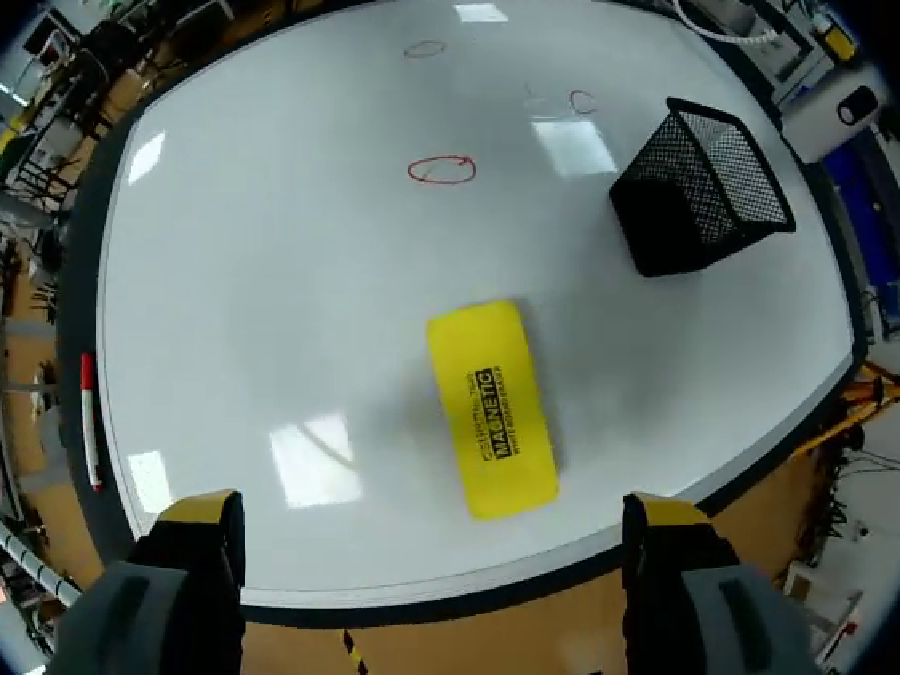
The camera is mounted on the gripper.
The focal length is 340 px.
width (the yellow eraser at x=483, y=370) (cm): 4.7
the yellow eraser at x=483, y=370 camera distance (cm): 16.5
